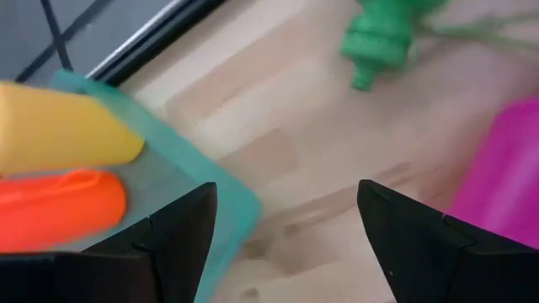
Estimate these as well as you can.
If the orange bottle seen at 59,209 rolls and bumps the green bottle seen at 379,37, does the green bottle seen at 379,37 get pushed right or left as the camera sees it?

right

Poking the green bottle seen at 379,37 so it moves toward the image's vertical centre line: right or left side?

right

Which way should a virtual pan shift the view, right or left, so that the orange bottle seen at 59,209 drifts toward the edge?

right

